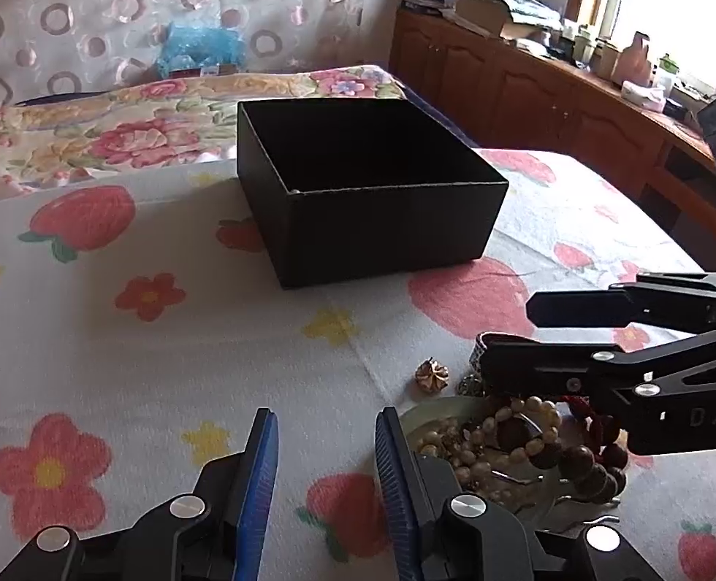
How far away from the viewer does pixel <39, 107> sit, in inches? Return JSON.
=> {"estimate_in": 39.0}
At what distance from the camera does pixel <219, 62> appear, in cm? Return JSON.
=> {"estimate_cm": 169.9}
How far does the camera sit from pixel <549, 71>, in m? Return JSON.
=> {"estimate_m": 1.349}
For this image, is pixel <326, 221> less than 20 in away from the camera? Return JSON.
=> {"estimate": true}
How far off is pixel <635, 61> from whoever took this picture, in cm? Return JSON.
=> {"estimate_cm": 123.1}
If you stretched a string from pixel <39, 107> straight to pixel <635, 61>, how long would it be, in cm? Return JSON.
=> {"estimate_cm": 195.0}
